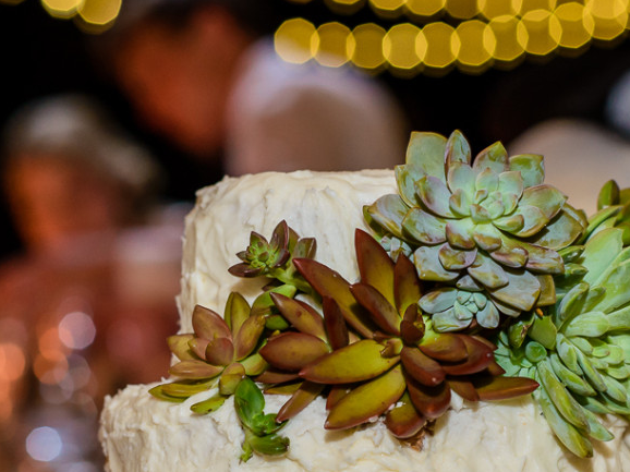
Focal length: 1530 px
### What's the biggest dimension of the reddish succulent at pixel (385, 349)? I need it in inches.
about 3.8 in

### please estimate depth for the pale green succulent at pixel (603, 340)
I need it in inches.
about 23.1 in

